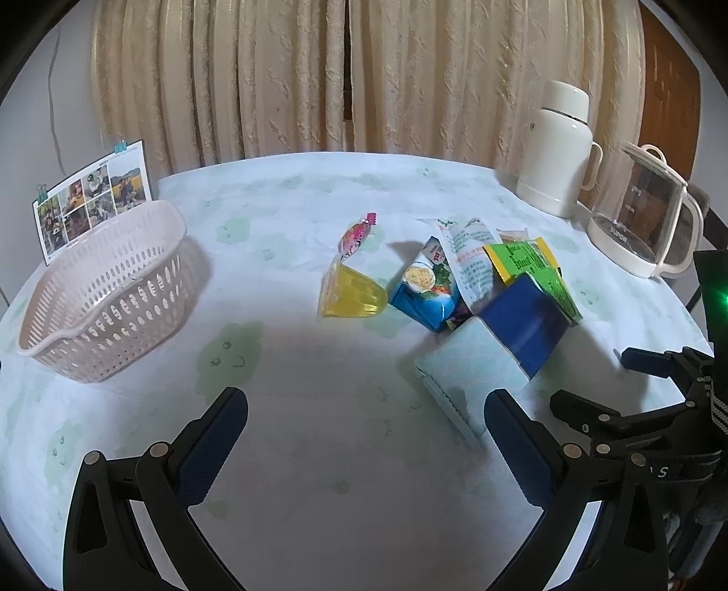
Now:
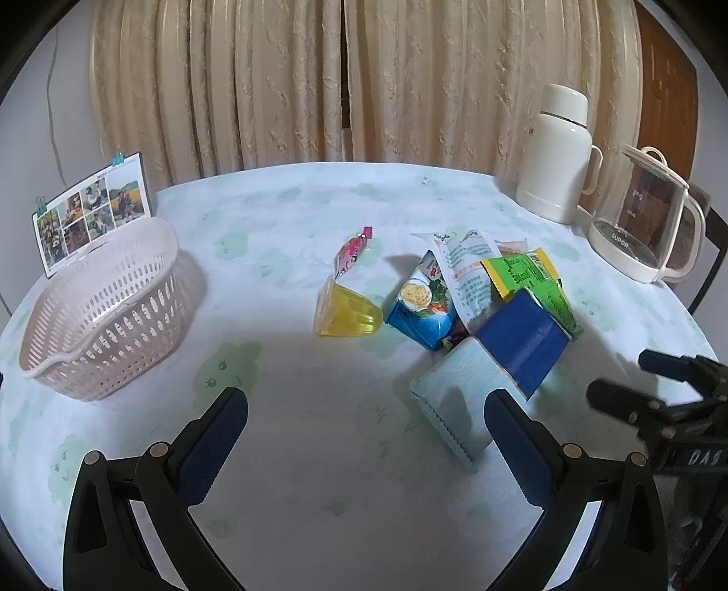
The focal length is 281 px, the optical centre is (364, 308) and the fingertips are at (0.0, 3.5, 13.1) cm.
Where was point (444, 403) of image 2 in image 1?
[449, 379]
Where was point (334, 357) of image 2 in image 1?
[338, 338]
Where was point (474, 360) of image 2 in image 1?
[478, 339]
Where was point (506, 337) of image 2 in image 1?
[508, 318]
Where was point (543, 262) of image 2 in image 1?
[543, 251]
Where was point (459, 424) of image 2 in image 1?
[464, 400]
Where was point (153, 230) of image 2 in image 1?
[157, 213]
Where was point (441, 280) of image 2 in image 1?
[444, 264]
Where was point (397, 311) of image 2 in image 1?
[402, 292]
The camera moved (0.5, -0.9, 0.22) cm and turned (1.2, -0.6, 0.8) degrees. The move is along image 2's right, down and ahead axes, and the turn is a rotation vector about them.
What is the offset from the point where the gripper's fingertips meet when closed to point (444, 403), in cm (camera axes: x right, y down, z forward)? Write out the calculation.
Same point in image 1: (449, 379)
Lens distortion: too large to triangulate
Depth by eye ~ 13.2 cm
Right of the camera ~ 4.0 cm
Down from the camera ~ 4.8 cm
Offset = (right, down, depth) - fingertips = (4.0, 4.8, 13.2) - (0.0, 3.5, 13.1) = (4.0, 1.3, 0.1) cm
If I closed now, would that point be between the fingertips? maybe
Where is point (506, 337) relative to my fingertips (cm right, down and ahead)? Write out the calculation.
Same point in image 1: (508, 318)
Lens distortion: too large to triangulate
Depth by eye ~ 15.1 cm
Right of the camera ~ 8.4 cm
Down from the camera ~ 1.7 cm
Offset = (right, down, depth) - fingertips = (8.4, 1.7, 15.1) - (0.0, 3.5, 13.1) = (8.4, -1.8, 2.0) cm
If I closed now, would that point be between the fingertips? no
